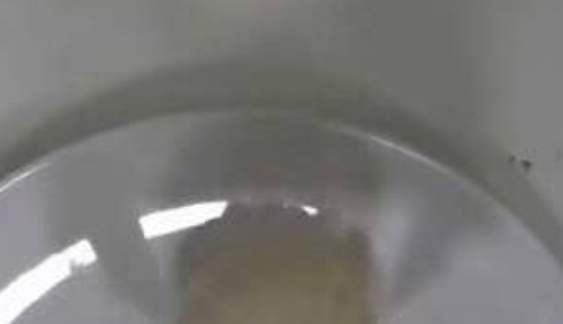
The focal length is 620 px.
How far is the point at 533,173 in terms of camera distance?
0.879ft

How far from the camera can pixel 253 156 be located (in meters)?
0.23

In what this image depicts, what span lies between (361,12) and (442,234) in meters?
0.09

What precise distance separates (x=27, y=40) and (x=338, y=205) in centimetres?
13.4

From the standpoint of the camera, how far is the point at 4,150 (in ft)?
0.76

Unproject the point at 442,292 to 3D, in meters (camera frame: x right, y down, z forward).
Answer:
(0.065, 0.053, 0.248)

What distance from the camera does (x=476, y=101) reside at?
0.27 meters

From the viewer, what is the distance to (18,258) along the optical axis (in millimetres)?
218

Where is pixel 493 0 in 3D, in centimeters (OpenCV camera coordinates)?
(8.8, -6.6, 26.7)

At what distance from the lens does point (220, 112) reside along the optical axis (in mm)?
227

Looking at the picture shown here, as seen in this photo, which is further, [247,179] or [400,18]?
[400,18]

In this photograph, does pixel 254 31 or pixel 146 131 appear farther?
pixel 254 31

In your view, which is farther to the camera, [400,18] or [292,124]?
[400,18]

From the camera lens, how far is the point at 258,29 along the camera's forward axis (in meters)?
0.25

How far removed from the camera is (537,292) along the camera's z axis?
24.3 cm

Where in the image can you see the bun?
[279, 317]

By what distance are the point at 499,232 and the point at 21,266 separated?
0.18 meters

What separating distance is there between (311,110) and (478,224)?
0.258ft
